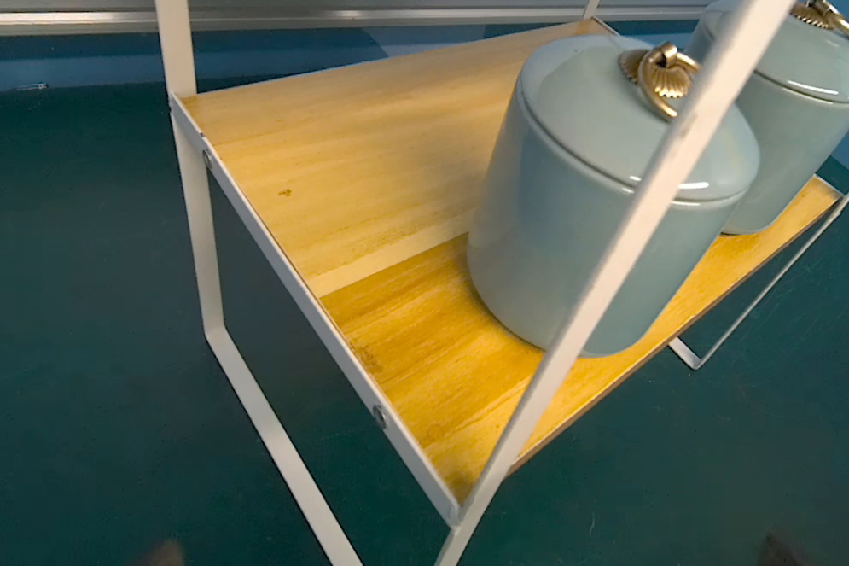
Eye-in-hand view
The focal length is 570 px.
Prompt: If the gripper were to line up with the end grey-blue canister at pixel (584,125), would it shift left or right? Tell me briefly.
Response: For the end grey-blue canister at pixel (584,125), it's right.

Prompt: How far does the hand need to go straight ahead to be even with the end grey-blue canister at pixel (584,125)? No need to be exact. Tell me briefly.
Response: Around 8 cm forward.

Prompt: End effector frame, image vertical: up or down toward the end grey-blue canister at pixel (584,125)? Tell me briefly.
Response: Should be up.

